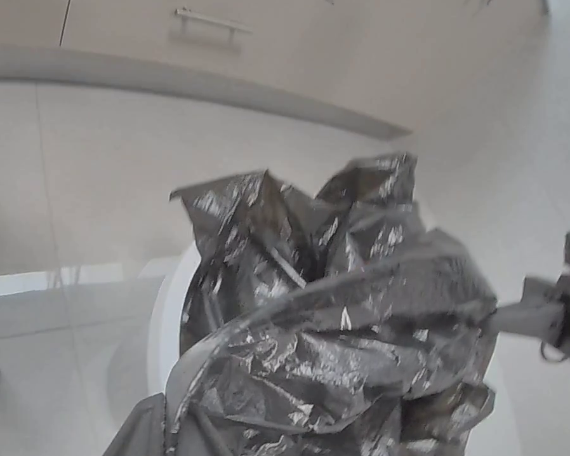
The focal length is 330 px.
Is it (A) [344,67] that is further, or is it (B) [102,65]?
(A) [344,67]

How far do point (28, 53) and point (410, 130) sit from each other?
1.254 metres

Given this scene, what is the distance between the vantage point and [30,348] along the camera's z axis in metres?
0.280

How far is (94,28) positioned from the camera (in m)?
0.398

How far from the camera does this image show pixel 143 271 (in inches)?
16.87

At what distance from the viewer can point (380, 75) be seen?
86.5 centimetres

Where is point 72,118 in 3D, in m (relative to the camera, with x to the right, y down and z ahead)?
(-0.355, -0.199, 0.472)

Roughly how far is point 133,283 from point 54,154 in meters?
0.246

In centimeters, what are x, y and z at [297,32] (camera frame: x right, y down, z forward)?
(4.5, -37.9, 61.3)

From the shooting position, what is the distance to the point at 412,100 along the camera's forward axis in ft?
3.488

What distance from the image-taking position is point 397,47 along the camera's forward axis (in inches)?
30.93

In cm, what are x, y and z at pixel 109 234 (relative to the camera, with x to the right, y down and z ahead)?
(-24.5, 0.9, 42.0)

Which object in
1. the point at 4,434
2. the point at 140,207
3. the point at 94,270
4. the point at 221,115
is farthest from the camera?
the point at 221,115

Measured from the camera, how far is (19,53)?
15.26 inches

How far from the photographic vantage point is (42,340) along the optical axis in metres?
0.294

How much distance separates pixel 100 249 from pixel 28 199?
128 mm

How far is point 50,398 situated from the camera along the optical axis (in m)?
0.271

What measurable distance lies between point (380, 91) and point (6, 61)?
920 mm

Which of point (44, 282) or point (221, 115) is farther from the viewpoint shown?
point (221, 115)

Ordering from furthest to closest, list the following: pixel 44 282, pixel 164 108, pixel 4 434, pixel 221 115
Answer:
pixel 221 115 > pixel 164 108 > pixel 44 282 > pixel 4 434

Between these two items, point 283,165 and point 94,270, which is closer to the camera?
point 94,270

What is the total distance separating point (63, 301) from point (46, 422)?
0.488ft

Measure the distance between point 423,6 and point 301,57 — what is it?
323mm
